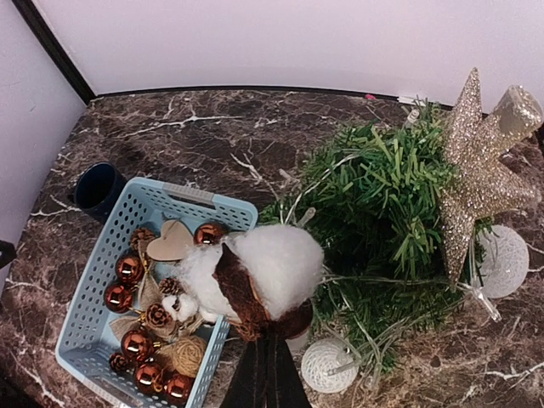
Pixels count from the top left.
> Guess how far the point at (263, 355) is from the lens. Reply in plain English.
The camera is separated from the point at (263, 355) by 8.2 cm.
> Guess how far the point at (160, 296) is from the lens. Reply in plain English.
The camera is separated from the point at (160, 296) by 38.0 cm.
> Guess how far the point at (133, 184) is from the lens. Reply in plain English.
The camera is separated from the point at (133, 184) by 39.9 cm.
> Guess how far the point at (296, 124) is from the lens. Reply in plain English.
The camera is separated from the point at (296, 124) by 51.1 cm.
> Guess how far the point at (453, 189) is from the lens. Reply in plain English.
The camera is separated from the point at (453, 189) by 11.3 cm.
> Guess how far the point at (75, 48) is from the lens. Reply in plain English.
The camera is separated from the point at (75, 48) by 54.8 cm.
